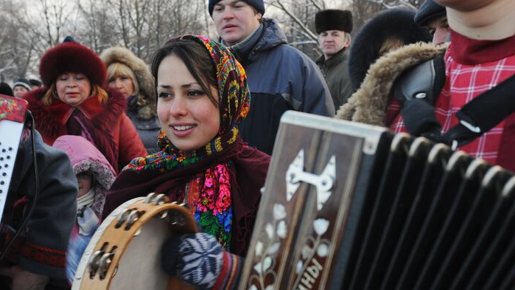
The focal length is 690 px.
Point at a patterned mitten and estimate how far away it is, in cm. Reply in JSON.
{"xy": [194, 260], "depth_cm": 129.0}
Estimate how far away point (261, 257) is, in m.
1.103
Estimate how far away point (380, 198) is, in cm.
99.7
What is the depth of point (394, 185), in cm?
98.6
